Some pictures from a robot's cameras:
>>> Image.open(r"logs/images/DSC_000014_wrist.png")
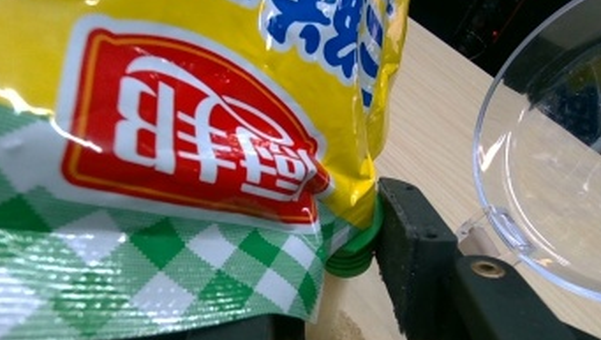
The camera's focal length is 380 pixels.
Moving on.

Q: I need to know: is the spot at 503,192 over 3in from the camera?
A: Yes.
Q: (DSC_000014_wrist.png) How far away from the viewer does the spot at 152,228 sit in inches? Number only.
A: 2.3
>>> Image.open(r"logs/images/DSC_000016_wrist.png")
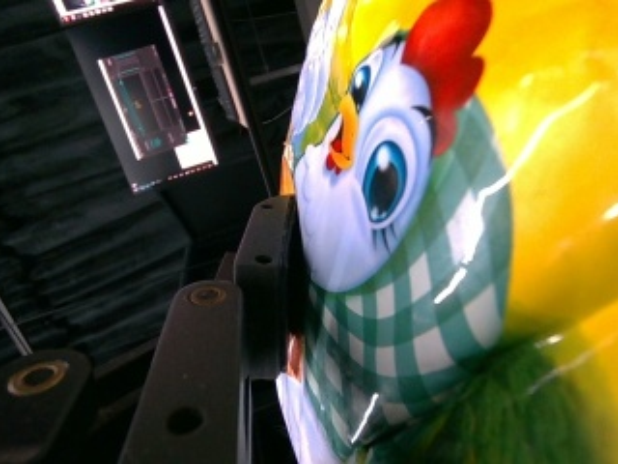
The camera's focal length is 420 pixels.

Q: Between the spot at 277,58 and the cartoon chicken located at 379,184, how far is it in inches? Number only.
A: 76.4
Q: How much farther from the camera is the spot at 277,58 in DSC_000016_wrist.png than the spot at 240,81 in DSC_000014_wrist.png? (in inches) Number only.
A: 70.5
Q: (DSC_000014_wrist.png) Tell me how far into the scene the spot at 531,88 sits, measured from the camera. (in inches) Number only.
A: 4.6
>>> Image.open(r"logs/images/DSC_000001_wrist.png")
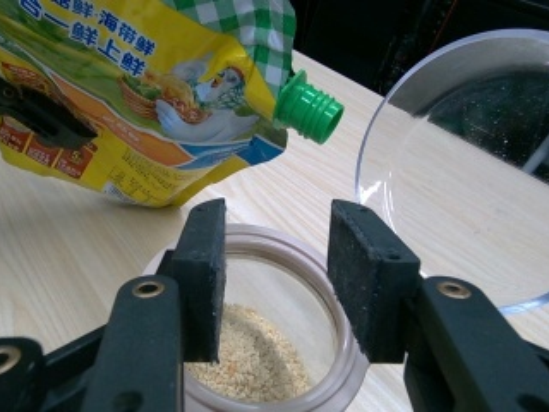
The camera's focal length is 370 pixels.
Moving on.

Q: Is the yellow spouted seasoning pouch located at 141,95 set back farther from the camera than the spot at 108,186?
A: No.
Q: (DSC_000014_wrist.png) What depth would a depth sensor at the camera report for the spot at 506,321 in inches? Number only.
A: 2.3
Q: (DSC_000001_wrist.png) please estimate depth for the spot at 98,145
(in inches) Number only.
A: 8.3
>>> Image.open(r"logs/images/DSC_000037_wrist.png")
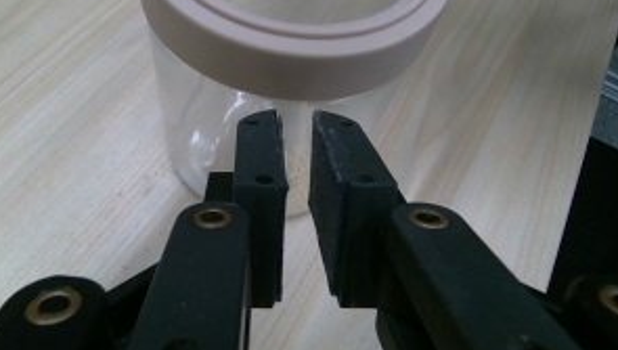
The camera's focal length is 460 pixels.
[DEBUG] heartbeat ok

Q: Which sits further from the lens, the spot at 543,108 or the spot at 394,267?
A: spot at 543,108
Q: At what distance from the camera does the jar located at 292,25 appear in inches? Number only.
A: 3.7
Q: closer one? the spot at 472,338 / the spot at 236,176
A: spot at 472,338
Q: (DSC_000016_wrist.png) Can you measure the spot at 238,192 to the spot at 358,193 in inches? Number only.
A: 71.5
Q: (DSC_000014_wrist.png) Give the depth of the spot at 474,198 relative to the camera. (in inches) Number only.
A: 12.0
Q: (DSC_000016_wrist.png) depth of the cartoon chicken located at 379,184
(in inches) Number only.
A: 2.9
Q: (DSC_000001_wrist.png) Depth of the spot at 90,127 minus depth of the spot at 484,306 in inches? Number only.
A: 5.2
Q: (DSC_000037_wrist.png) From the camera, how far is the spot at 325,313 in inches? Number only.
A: 6.4
